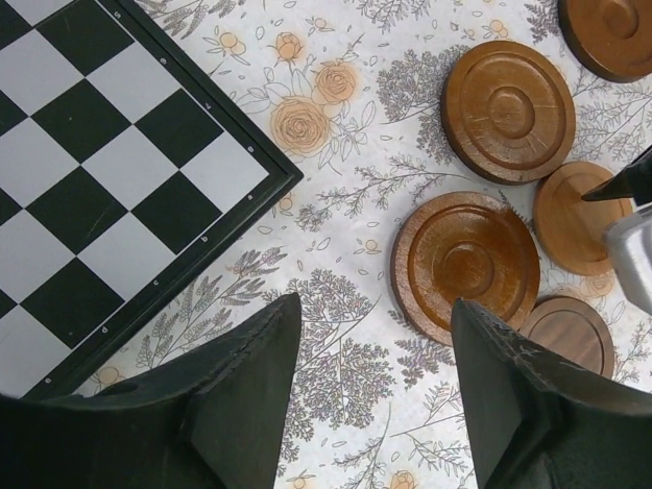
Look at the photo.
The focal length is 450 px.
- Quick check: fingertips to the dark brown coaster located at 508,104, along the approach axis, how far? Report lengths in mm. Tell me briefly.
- 223 mm ahead.
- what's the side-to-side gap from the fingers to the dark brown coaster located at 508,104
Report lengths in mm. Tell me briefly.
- It's 97 mm to the right.
